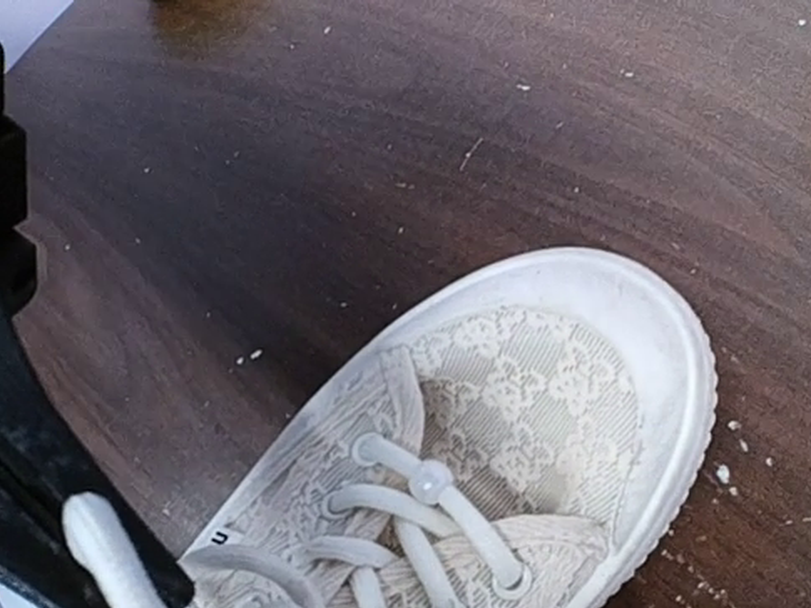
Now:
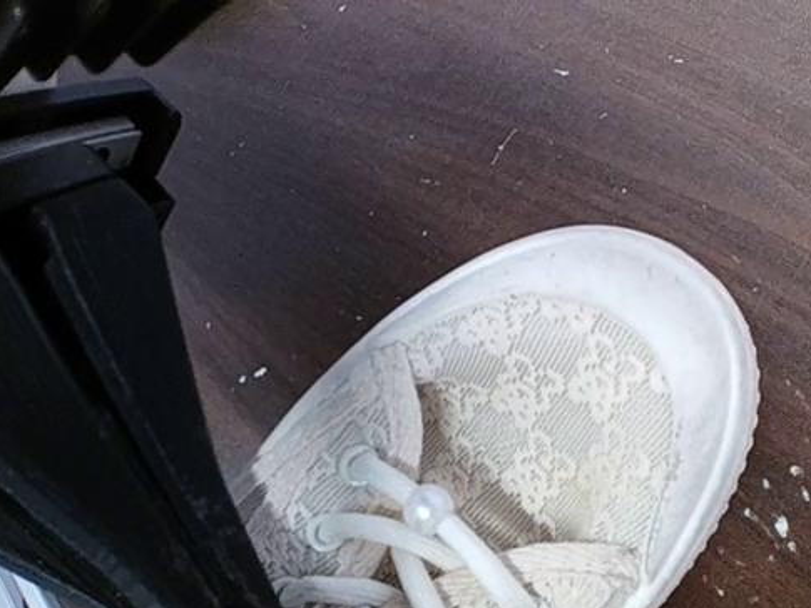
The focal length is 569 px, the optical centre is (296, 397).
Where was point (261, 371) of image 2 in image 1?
[257, 353]
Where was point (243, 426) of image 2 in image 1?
[241, 401]
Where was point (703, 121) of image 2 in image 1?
[649, 127]
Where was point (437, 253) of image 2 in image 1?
[412, 247]
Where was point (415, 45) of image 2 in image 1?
[393, 64]
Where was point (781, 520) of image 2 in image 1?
[722, 468]
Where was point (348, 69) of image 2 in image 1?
[333, 86]
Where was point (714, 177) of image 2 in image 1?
[658, 176]
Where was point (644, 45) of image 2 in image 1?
[598, 62]
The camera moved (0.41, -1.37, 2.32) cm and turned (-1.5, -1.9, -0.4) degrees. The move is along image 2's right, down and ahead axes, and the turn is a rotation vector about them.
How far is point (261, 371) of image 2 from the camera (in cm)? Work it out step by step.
Same point in image 1: (257, 353)
Lens distortion: small
With the camera's turn undone = (257, 353) rotated by (1.5, 1.9, 0.4) degrees = (276, 338)
Parallax in y = 338 - 371 = -33 px
Pixels from centre = 338 - 397 = -59 px
Depth = (focal length · move down - pixels from centre · move ahead) / parallax = (569 · (-1.37) - (-59) · 2.32) / (-33) = (-779.53 - (-136.88)) / (-33) = -642.65 / (-33) = 19.5 cm
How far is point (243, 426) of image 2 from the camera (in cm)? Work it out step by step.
Same point in image 1: (241, 401)
Lens distortion: small
With the camera's turn undone = (241, 401) rotated by (1.5, 1.9, 0.4) degrees = (260, 386)
Parallax in y = 386 - 426 = -40 px
Pixels from centre = 386 - 397 = -11 px
Depth = (focal length · move down - pixels from centre · move ahead) / parallax = (569 · (-1.37) - (-11) · 2.32) / (-40) = (-779.53 - (-25.52)) / (-40) = -754.01 / (-40) = 18.9 cm
